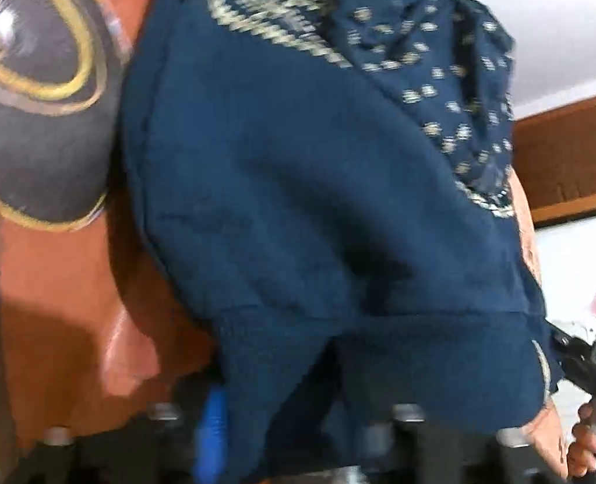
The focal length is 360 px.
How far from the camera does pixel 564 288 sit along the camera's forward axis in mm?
1036

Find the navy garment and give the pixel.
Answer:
(297, 181)

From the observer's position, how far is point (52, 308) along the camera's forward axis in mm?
95

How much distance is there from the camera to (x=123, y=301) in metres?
0.116

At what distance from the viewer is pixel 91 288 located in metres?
0.108

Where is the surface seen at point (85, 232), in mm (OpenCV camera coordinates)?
(-74, -4, 109)

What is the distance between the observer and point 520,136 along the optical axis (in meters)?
1.890

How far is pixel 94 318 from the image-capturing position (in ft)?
0.350

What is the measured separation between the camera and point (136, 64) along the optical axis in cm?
12.6

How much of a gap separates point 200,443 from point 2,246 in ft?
0.284

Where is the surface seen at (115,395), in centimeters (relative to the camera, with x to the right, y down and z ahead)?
(-6.4, 5.4, 10.5)

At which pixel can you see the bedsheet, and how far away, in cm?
(41, 299), 9.3 cm

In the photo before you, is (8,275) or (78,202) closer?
(8,275)

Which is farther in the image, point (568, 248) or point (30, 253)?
point (568, 248)

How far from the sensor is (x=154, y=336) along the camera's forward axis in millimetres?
122

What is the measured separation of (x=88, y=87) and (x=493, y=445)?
172mm

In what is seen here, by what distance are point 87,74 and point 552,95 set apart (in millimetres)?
2550

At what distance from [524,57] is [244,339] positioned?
2.238 meters

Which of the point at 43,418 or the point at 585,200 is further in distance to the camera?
the point at 585,200
